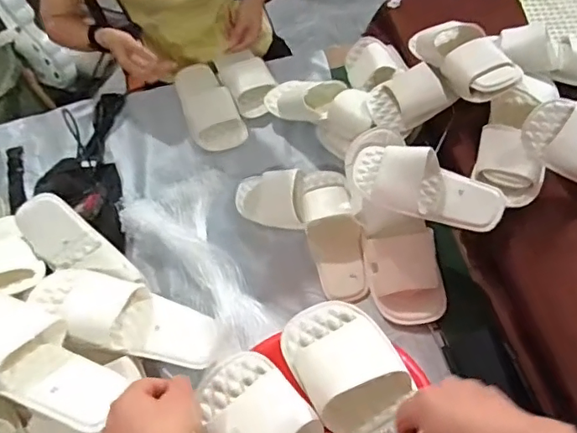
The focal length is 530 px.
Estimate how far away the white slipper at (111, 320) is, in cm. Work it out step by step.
Opposite edges: (31, 293), (216, 343)
Physical span parallel to the image plane ~ 28.1 cm
Span in pixels = sqrt((216 - 31)**2 + (343 - 293)**2) = 192 px
Depth = focal length * physical span / span in pixels = 530 * 28.1 / 192 = 77.6 cm
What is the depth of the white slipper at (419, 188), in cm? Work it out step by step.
Opposite edges: (352, 166), (506, 203)
Physical span parallel to the image plane ~ 23.9 cm
Span in pixels = sqrt((506 - 352)**2 + (203 - 166)**2) = 158 px
Depth = focal length * physical span / span in pixels = 530 * 23.9 / 158 = 80.2 cm
